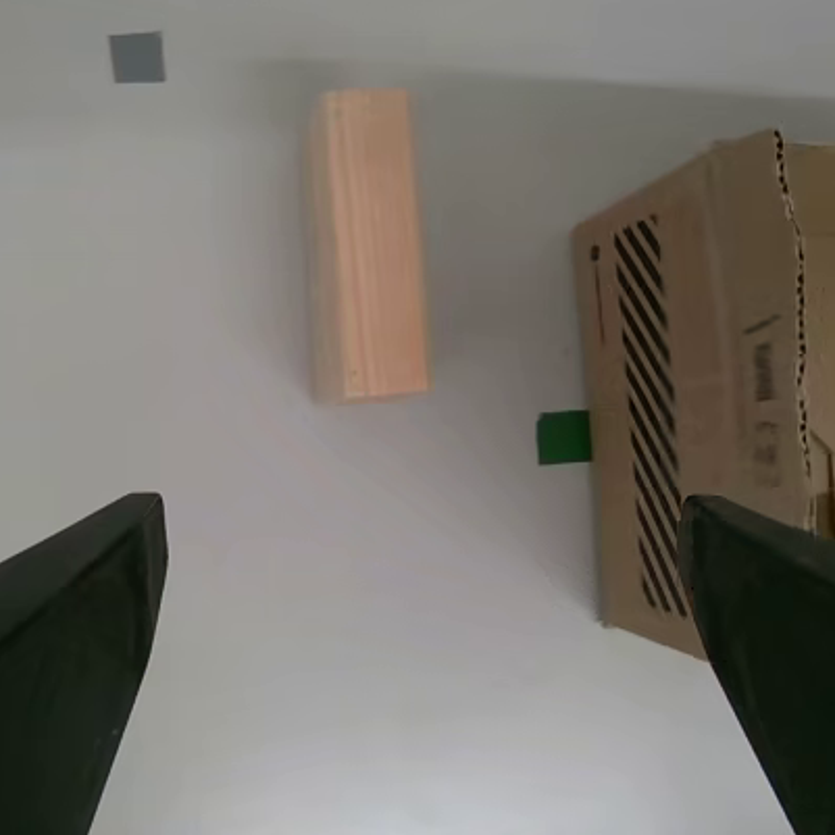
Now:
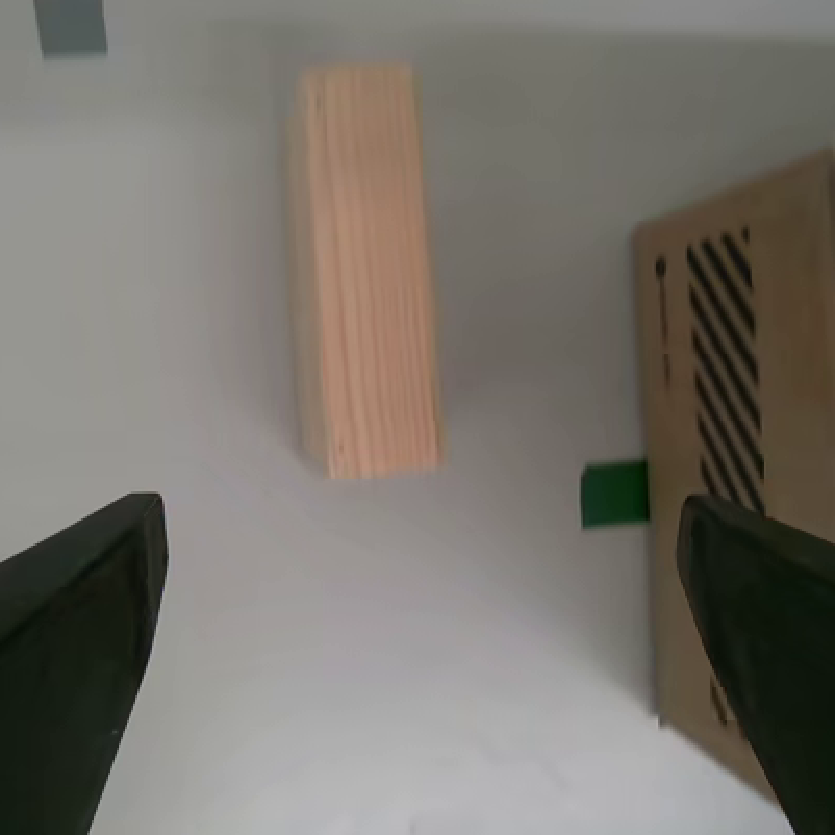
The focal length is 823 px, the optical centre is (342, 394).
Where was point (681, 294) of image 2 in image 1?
[611, 271]
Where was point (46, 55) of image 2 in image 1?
[116, 81]
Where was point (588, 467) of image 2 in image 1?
[542, 414]
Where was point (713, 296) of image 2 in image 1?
[633, 270]
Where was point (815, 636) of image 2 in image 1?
on the gripper
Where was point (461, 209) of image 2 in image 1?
[439, 208]
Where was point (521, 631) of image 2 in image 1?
[490, 548]
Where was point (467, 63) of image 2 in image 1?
[443, 96]
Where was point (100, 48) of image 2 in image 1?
[160, 77]
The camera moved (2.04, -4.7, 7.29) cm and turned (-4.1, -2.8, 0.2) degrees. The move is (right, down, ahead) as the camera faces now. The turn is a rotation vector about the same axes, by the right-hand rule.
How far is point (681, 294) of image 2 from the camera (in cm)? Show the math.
Match in image 1: (611, 271)
Lens distortion: small
With the camera's turn undone = (611, 271) rotated by (4.1, 2.8, -0.2) degrees = (660, 206)
Parallax in y = 206 - 294 = -88 px
Pixels from centre = 206 - 394 = -188 px
Depth = (focal length × move down - pixels from centre × move ahead) / parallax = (823 × (-4.7) - (-188) × 7.29) / (-88) = (-3868.1 - (-1370.52)) / (-88) = -2497.58 / (-88) = 28.4 cm
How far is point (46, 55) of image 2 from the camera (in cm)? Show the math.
Match in image 1: (116, 81)
Lens distortion: small
With the camera's turn undone = (116, 81) rotated by (4.1, 2.8, -0.2) degrees = (151, 17)
Parallax in x = 151 - 46 = 105 px
Pixels from centre = 151 - 342 = -191 px
Depth = (focal length × move right - pixels from centre × move ahead) / parallax = (823 × 2.04 - (-191) × 7.29) / 105 = (1678.92 - (-1392.39)) / 105 = 3071.31 / 105 = 29.3 cm
